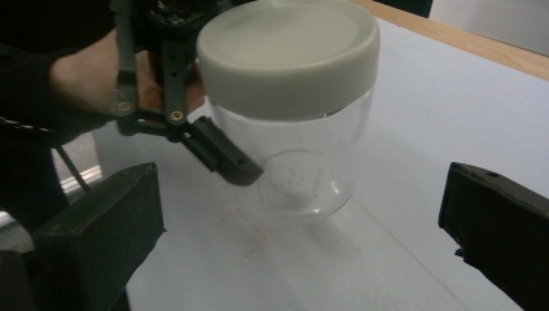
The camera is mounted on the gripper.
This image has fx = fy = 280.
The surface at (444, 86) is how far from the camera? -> The camera sees the surface at (444, 86) at a depth of 35.6 cm.
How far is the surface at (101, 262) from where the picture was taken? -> Relative to the camera, the surface at (101, 262) sits at a depth of 6.0 cm.
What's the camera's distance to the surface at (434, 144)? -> The camera is separated from the surface at (434, 144) by 29.0 cm.
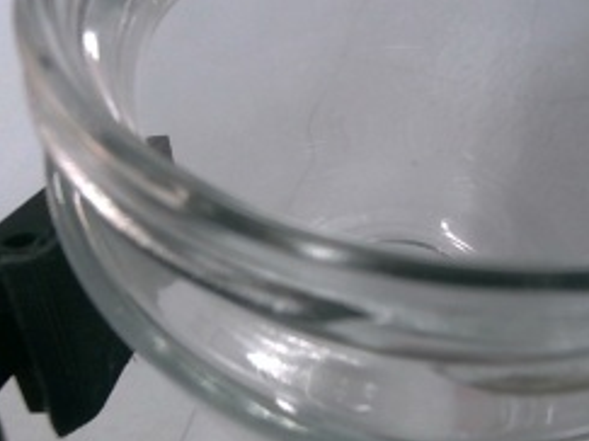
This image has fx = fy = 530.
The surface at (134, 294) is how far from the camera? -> The camera sees the surface at (134, 294) at a depth of 7.8 cm.
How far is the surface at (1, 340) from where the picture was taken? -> Relative to the camera, the surface at (1, 340) sits at a depth of 7.8 cm.
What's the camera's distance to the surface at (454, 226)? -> The camera is separated from the surface at (454, 226) by 18.6 cm.
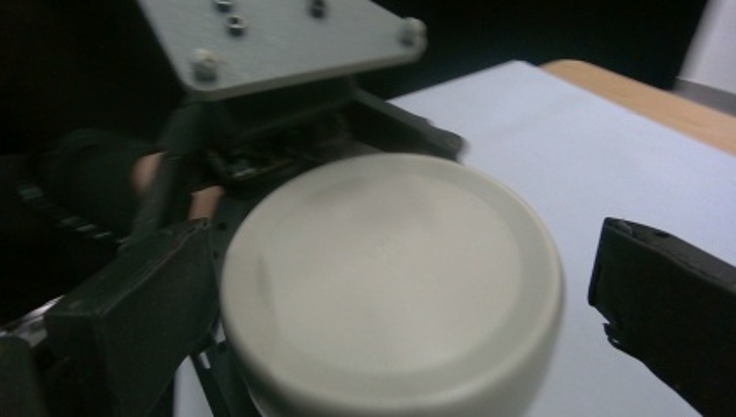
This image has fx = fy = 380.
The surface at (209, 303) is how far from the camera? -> The camera sees the surface at (209, 303) at a depth of 8.1 cm.
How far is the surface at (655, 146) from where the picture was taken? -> Relative to the camera, the surface at (655, 146) sits at a depth of 37.3 cm.
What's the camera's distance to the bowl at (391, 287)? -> The camera is separated from the bowl at (391, 287) by 7.5 cm.
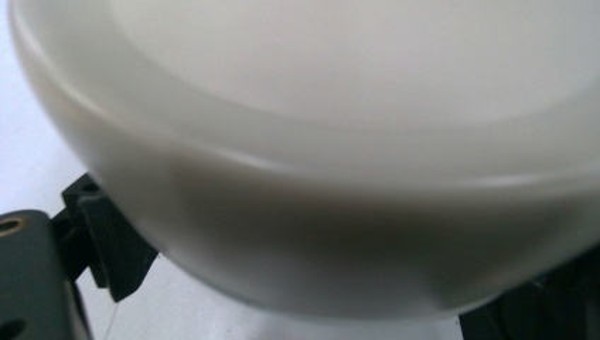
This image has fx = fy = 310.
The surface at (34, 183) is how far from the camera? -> The camera sees the surface at (34, 183) at a depth of 20.4 cm.
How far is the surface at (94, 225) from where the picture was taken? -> Relative to the camera, the surface at (94, 225) sits at a depth of 6.9 cm.
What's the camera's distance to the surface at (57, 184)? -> The camera is separated from the surface at (57, 184) by 20.5 cm.
